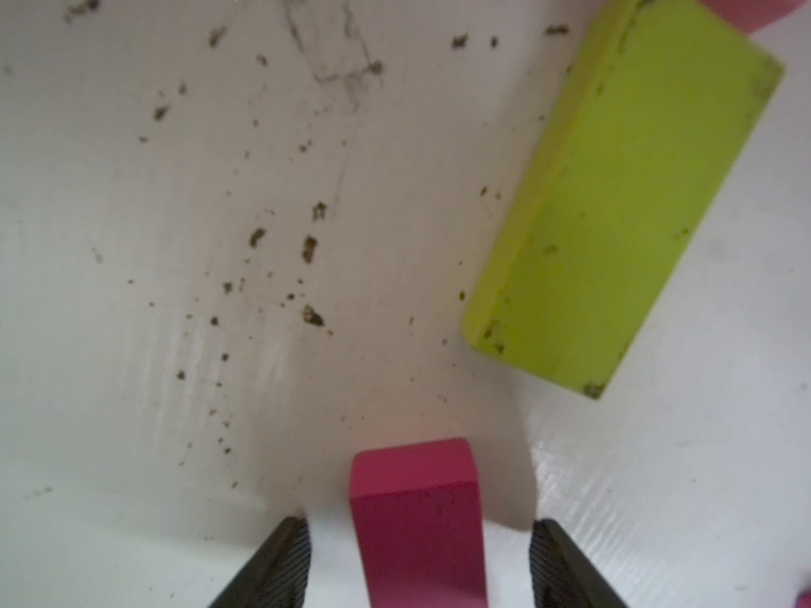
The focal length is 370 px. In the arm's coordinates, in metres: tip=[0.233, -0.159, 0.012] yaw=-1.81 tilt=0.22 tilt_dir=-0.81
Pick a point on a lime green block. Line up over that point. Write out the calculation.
Lime green block: at (620, 198)
Where the gripper would land: (422, 536)
Gap right in the picture ≈ 0.034 m
Gap up in the picture ≈ 0.077 m
Picture right, in the arm's axes = (cos(yaw), sin(yaw)) = (cos(-1.81), sin(-1.81)) = (-0.237, -0.972)
Picture up, in the arm's axes = (-sin(yaw), cos(yaw)) = (0.972, -0.237)
Move = gap right × picture right + gap up × picture up = 0.034 × (-0.237, -0.972) + 0.077 × (0.972, -0.237) = (0.067, -0.051) m
Target = tip + move = (0.233, -0.159) + (0.067, -0.051) = (0.300, -0.210) m
Length of the move = √(0.067² + (-0.051)²) = 0.084 m
Lined up before moving (within 0.02 m)? 0.084 ≥ 0.02, so no
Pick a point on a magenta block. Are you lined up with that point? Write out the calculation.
Magenta block: at (417, 543)
Where the gripper would land: (422, 536)
Gap right in the picture ≈ -0.002 m
Gap up in the picture ≈ 0.012 m
Picture right, in the arm's axes = (cos(yaw), sin(yaw)) = (cos(-1.81), sin(-1.81)) = (-0.237, -0.972)
Picture up, in the arm's axes = (-sin(yaw), cos(yaw)) = (0.972, -0.237)
Move = gap right × picture right + gap up × picture up = -0.002 × (-0.237, -0.972) + 0.012 × (0.972, -0.237) = (0.012, -0.001) m
Target = tip + move = (0.233, -0.159) + (0.012, -0.001) = (0.245, -0.160) m
Length of the move = √(0.012² + (-0.001)²) = 0.012 m
Lined up (within 0.02 m)? 0.012 < 0.02, so yes
